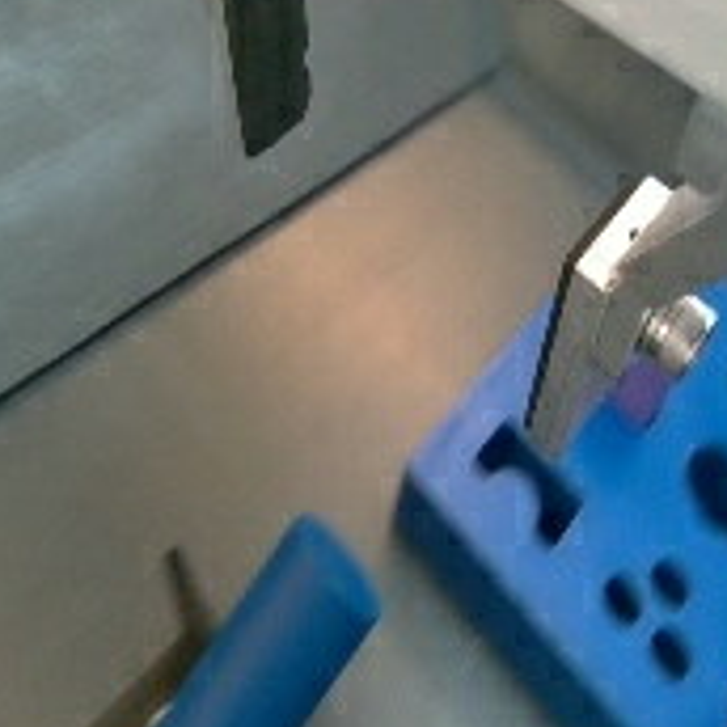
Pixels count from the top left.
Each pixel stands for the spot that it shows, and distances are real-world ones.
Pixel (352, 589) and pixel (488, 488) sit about 11.8 cm from each other.
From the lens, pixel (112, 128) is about 39.7 cm away.
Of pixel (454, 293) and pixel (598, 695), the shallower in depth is pixel (598, 695).
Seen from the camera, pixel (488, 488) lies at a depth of 32.4 cm.
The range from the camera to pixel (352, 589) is 22.7 cm.
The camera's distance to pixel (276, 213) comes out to 45.6 cm.
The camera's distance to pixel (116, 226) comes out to 39.9 cm.
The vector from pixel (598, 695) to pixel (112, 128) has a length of 35.0 cm.
